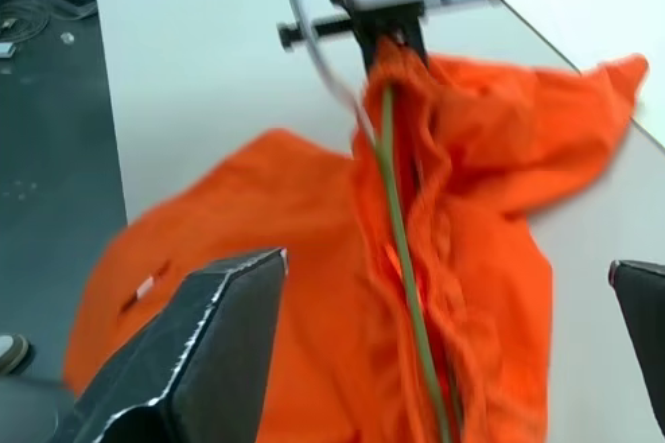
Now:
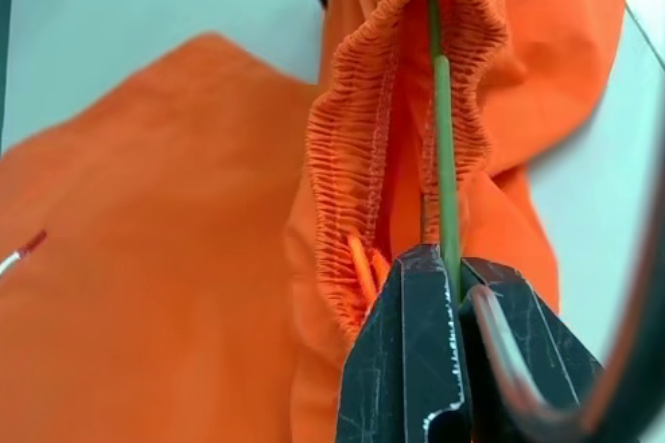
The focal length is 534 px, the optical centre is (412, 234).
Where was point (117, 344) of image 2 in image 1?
hidden
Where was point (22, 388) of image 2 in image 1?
hidden
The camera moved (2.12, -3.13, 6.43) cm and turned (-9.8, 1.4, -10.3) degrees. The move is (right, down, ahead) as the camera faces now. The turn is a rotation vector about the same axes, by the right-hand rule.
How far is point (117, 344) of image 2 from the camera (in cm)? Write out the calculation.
In image 1: hidden, so can't triangulate
Depth ≈ 21.1 cm
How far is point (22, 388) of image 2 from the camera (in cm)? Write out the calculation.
In image 1: hidden, so can't triangulate
Depth ≈ 20.0 cm
